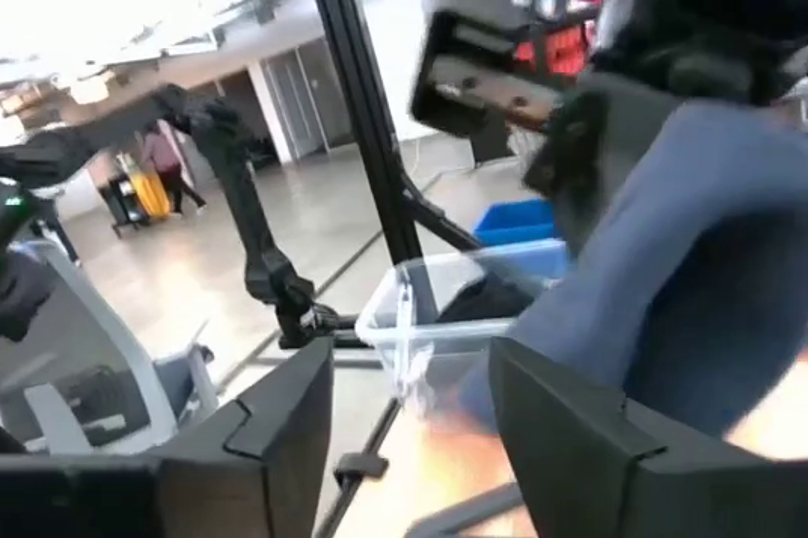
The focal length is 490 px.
the beanie @ 700,302 depth (from camera) (cm): 11.9
left or right from the gripper to the beanie @ 700,302: right
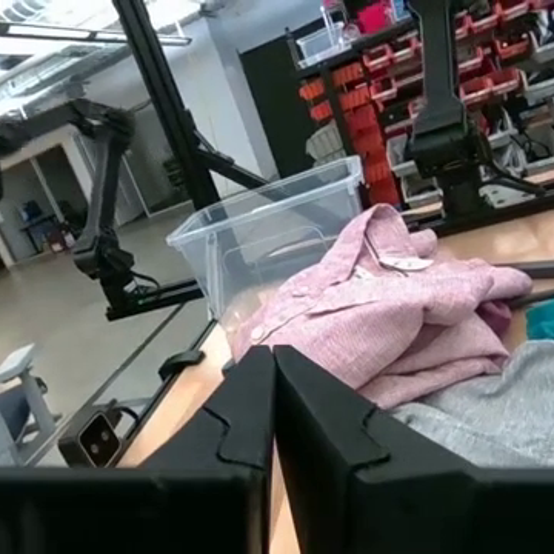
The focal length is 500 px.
the pink button shirt @ 402,300 depth (from camera) (cm): 36.0
left or right from the gripper to the pink button shirt @ 402,300: right
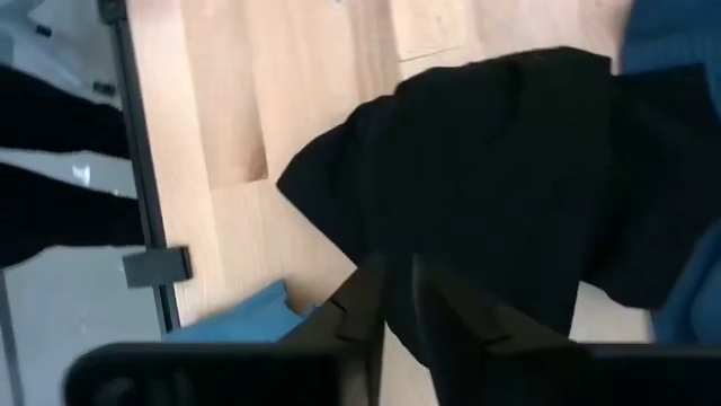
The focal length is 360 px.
the black beanie @ 507,179 depth (from camera) (cm): 15.5
left or right from the gripper to the black beanie @ 507,179: right
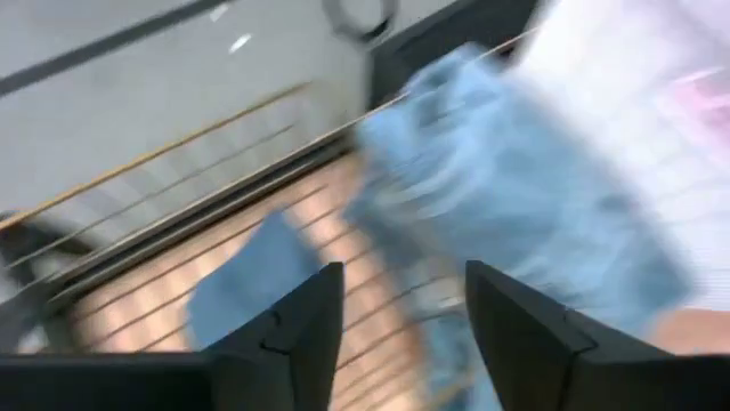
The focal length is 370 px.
the grey-blue cloth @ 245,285 depth (from camera) (cm): 29.1
left or right from the gripper to the grey-blue cloth: left
